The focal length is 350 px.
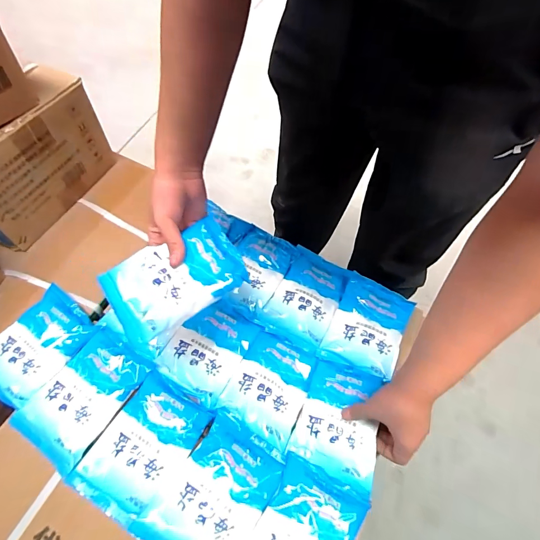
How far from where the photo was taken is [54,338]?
1.727 feet

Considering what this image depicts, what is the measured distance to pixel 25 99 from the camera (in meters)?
0.539

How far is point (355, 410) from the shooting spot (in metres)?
0.465

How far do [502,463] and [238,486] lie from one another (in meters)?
0.888

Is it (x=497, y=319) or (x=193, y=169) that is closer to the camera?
(x=497, y=319)

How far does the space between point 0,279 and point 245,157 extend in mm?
1025

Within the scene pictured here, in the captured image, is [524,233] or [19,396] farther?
[19,396]

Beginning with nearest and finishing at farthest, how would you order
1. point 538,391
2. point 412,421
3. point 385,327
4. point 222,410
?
point 412,421 → point 222,410 → point 385,327 → point 538,391

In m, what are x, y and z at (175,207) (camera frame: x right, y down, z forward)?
(-0.119, -0.078, 0.443)

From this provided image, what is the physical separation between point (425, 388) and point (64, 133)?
2.186 feet

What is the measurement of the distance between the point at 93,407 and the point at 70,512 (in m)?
0.124

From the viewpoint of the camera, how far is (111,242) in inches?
27.64

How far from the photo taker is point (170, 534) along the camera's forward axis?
40.6 cm

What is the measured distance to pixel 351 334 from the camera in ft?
1.831

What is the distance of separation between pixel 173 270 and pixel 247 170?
3.486 ft

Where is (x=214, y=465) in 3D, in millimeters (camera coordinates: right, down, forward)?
(-70, 245, 440)

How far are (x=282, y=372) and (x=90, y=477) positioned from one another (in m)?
0.276

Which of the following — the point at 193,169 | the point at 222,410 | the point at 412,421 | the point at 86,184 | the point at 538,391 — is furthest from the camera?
the point at 538,391

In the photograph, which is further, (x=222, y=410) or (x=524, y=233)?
(x=222, y=410)

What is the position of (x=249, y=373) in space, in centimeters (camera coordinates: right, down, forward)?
(-3.1, 15.2, 51.7)

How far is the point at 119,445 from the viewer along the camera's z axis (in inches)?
18.15

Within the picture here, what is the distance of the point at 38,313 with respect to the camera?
1.772 feet

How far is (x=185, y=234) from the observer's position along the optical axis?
457 mm
